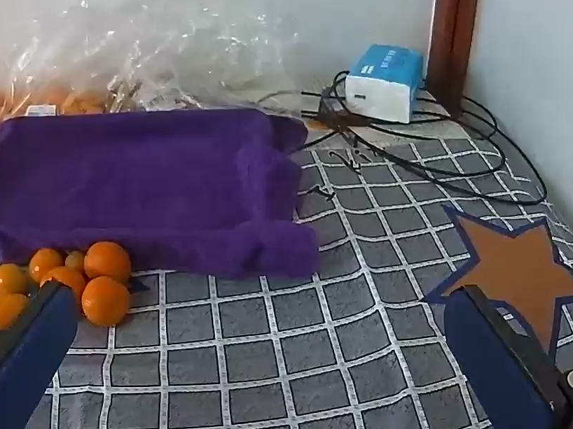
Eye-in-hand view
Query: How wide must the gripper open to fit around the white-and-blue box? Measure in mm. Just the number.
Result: 95
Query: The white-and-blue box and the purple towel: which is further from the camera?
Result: white-and-blue box
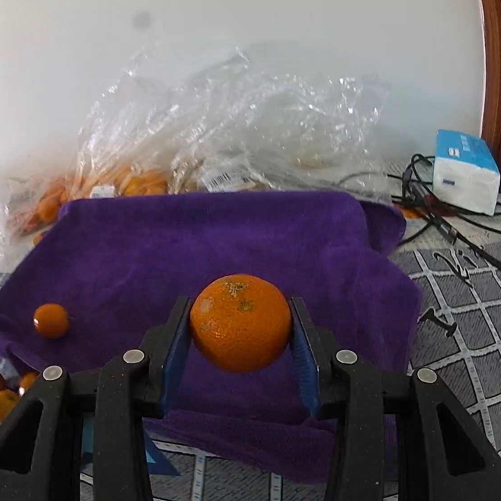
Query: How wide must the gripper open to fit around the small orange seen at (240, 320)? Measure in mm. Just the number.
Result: 37
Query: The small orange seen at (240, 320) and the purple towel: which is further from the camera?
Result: purple towel
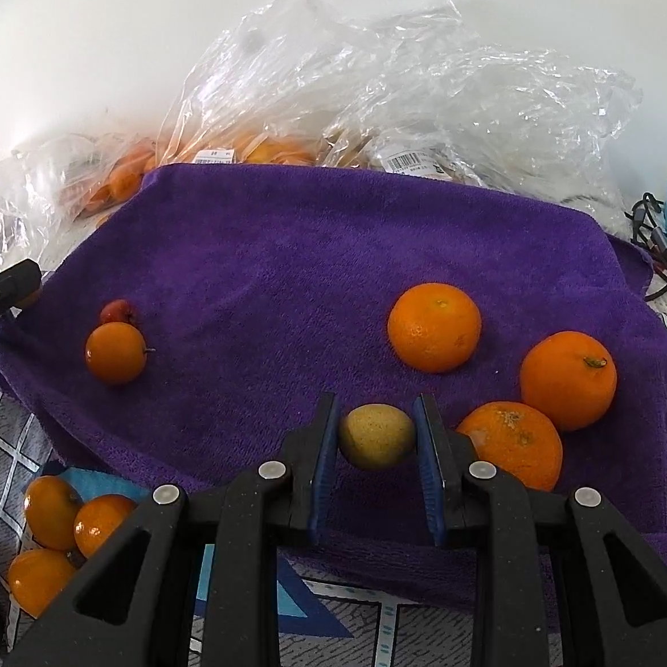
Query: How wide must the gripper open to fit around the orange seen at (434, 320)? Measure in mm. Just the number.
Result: 38
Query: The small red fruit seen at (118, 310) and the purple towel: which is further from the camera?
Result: purple towel
